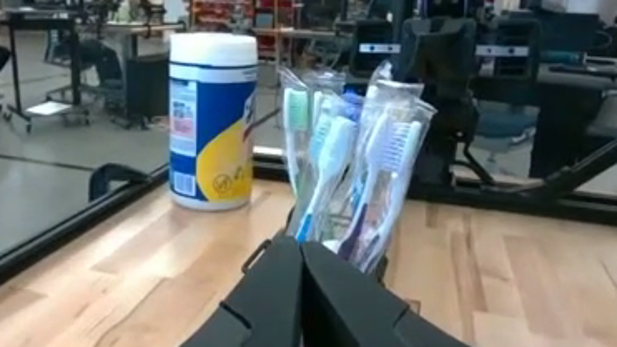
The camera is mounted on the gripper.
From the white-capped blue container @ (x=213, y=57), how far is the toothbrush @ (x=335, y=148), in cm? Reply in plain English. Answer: My estimate is 39 centimetres.
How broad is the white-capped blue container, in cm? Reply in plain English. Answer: About 11 centimetres across.
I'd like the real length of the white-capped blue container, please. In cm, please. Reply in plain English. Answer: Estimated 23 centimetres.
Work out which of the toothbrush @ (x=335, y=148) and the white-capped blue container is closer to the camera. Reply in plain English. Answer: Should be the toothbrush.
